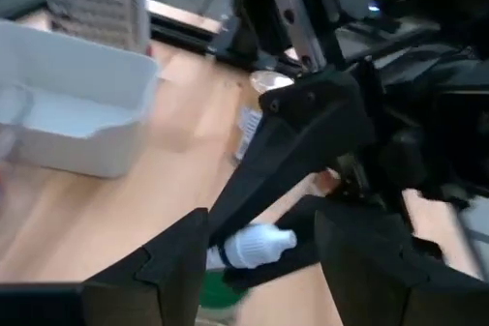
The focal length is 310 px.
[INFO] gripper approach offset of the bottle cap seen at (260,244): 0.6 centimetres
